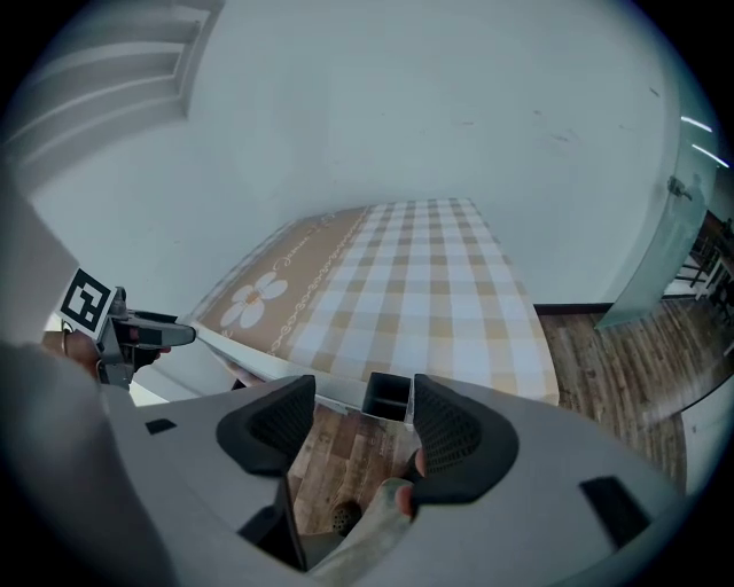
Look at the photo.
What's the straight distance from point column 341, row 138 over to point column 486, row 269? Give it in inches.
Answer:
25.8 inches
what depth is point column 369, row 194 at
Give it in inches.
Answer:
25.5 inches
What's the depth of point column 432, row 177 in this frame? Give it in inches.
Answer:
21.6 inches
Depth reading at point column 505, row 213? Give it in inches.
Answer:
21.8 inches
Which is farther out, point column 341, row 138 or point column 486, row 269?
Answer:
Point column 341, row 138
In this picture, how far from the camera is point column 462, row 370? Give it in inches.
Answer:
6.5 inches
